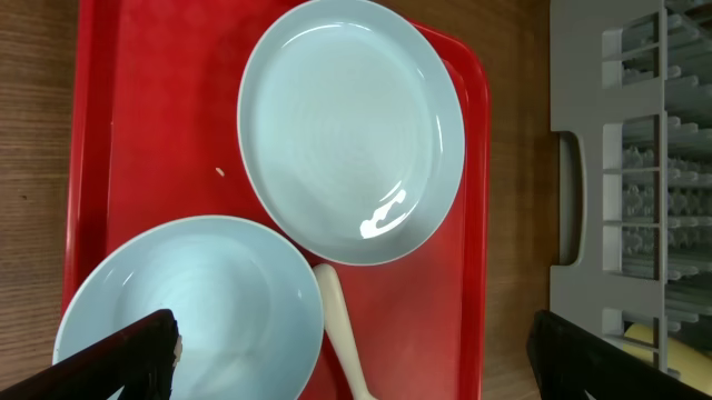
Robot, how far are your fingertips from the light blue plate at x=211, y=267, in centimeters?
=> 15
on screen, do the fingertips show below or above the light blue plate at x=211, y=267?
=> below
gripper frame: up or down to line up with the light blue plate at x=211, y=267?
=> down
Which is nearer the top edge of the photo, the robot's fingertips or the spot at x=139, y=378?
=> the robot's fingertips
